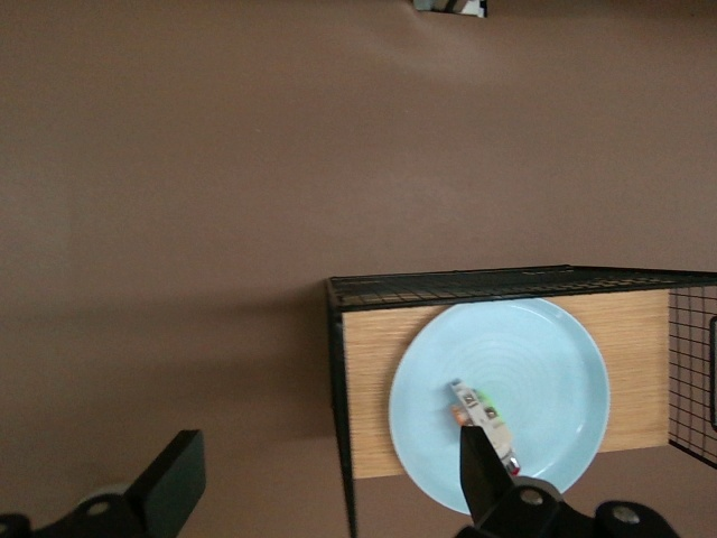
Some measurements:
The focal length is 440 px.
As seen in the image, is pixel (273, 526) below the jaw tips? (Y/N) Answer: Y
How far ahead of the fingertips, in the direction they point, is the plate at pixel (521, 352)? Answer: approximately 7.7 in
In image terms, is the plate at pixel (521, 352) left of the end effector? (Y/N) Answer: N
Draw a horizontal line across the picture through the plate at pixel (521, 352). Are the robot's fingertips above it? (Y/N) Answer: N
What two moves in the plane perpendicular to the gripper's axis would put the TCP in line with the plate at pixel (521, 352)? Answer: right 5.6 in, down 0.8 in
